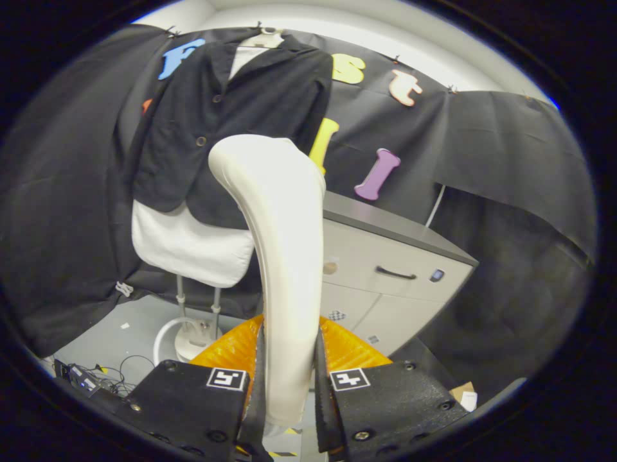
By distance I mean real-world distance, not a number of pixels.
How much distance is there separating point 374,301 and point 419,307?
15.2 cm

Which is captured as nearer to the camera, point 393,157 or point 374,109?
point 374,109

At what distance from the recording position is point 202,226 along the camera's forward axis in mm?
404

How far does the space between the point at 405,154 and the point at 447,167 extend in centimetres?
23.3

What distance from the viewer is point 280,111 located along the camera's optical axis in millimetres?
375

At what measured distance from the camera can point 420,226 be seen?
0.675 m

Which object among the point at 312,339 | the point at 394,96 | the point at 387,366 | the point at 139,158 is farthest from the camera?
the point at 394,96

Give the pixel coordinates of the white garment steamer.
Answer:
[277, 256]

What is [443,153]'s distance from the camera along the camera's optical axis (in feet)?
2.837

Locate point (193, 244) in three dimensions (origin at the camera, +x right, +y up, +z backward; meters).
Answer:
(-0.248, -0.032, -0.405)

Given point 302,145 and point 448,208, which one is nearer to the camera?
point 302,145

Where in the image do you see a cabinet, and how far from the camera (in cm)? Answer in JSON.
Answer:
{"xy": [391, 269], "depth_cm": 41.9}

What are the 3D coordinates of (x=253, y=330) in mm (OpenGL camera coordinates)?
(-33, -70, -113)

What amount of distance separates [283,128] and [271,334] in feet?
1.382

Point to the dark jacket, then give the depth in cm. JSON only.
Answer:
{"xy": [236, 128], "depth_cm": 36.6}

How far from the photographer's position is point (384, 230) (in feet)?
1.256

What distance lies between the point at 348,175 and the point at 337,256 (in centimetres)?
66.0

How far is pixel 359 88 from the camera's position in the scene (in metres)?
0.754

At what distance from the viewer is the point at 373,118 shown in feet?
2.703

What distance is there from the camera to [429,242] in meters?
0.415
